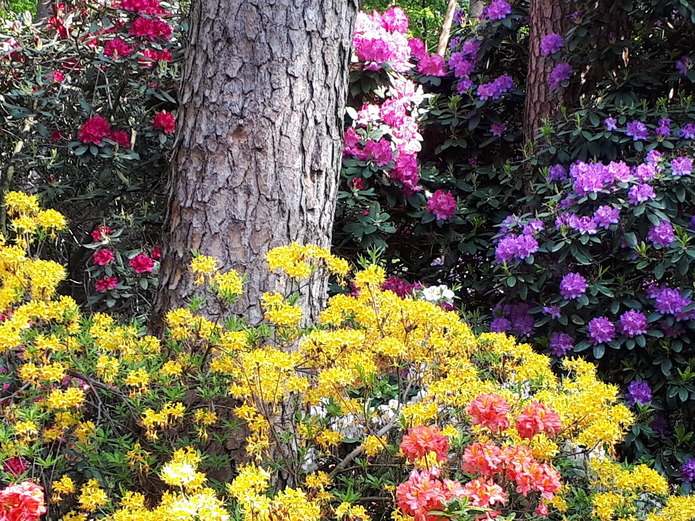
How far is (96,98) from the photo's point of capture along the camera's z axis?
508cm

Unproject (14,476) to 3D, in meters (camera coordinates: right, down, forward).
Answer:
(-0.92, 0.60, 2.85)

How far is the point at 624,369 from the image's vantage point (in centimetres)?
422

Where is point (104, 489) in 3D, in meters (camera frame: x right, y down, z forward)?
(-0.70, 0.66, 3.01)

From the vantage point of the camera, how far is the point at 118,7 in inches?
205

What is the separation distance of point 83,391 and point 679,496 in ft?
5.76

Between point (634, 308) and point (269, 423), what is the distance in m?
1.77

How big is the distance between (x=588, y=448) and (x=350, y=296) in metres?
1.10

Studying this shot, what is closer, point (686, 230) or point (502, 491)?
point (502, 491)

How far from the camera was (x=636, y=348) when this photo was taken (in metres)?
4.21

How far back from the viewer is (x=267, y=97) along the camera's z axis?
12.8ft

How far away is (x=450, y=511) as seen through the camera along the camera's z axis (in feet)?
8.52

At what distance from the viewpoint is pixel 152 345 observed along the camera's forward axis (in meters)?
3.15

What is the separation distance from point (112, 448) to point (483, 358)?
3.93 feet

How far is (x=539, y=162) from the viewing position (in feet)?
16.4

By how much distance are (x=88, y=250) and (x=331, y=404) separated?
2.25 metres

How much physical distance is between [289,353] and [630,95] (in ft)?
8.30

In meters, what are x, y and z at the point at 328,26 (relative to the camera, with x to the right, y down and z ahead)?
(-0.08, -0.84, 4.06)

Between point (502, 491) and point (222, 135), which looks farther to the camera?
point (222, 135)

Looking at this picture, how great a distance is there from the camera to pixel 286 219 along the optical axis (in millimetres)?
3873
